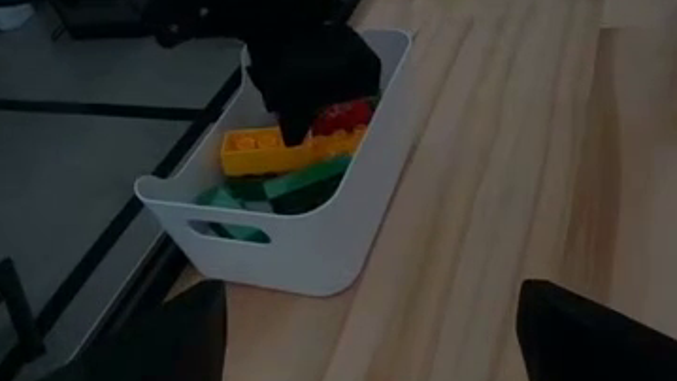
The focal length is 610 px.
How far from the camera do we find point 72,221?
1952 millimetres

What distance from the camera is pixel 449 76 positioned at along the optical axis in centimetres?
53.8

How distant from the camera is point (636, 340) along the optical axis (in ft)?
0.263

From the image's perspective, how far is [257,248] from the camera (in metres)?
0.367

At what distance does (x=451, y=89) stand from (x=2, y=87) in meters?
2.875

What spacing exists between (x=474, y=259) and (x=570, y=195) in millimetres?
82

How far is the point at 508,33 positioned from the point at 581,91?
0.115m

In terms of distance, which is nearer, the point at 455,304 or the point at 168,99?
the point at 455,304

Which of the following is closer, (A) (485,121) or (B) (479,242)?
(B) (479,242)

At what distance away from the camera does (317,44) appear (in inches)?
12.84

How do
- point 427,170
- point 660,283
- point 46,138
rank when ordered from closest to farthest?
point 660,283, point 427,170, point 46,138

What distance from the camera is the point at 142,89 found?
250.7 centimetres

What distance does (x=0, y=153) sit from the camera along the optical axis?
7.819ft

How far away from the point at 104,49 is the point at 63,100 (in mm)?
405

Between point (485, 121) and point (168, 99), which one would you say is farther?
point (168, 99)

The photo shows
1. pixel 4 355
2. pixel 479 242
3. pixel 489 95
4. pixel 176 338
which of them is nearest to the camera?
pixel 176 338

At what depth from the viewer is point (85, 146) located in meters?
2.273

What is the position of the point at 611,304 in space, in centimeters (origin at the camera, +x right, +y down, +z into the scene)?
(15.1, 6.3, 33.9)

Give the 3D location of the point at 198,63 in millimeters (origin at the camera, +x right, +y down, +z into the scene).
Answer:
(-586, -533, 2564)

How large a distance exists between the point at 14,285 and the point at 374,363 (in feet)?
5.520

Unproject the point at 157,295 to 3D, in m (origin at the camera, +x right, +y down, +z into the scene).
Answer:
(-0.124, 0.071, 0.412)

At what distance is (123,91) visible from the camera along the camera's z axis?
252.7 centimetres

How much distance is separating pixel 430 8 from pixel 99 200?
1.641m
